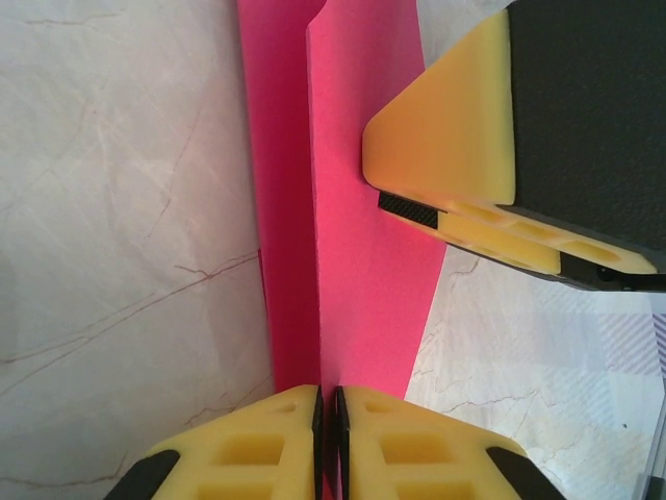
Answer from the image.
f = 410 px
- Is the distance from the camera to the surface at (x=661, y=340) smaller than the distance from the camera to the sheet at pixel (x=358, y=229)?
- no
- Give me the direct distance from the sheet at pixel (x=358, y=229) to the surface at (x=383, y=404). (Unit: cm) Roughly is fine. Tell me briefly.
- approx 6 centimeters
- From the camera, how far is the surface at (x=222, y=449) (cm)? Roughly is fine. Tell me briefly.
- 7 centimeters from the camera.
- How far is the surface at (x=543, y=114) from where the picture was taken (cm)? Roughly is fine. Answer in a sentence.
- It's 7 centimeters away.
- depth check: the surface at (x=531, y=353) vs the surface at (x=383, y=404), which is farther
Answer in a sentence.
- The surface at (x=531, y=353) lies farther out.
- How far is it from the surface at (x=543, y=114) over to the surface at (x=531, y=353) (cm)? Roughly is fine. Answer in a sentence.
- They're about 18 centimeters apart.
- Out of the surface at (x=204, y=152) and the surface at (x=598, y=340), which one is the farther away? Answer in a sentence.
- The surface at (x=598, y=340) is deeper.
